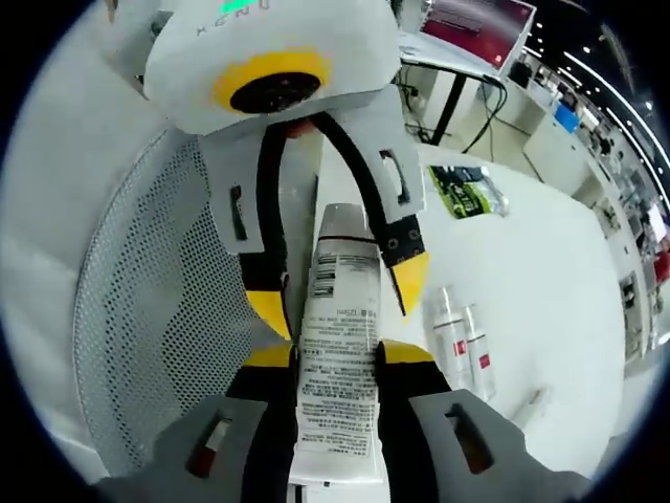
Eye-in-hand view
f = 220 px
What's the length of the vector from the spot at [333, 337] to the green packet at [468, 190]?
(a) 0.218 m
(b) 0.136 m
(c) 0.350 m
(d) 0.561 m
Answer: (c) 0.350 m
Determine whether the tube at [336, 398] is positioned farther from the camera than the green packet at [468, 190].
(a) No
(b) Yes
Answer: (a) No
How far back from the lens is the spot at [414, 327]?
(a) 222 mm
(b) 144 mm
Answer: (a) 222 mm
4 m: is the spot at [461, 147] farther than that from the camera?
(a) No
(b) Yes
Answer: (a) No
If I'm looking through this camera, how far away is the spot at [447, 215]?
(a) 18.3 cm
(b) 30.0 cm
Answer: (b) 30.0 cm
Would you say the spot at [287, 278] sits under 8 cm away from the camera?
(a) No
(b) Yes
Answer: (a) No
